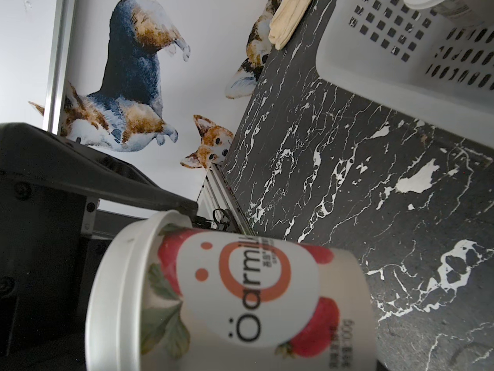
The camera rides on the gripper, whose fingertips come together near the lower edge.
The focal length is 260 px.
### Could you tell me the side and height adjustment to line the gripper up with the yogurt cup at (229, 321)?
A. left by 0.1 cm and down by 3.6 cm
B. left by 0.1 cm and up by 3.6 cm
B.

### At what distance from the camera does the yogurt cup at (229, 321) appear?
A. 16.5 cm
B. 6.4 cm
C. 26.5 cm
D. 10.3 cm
B.

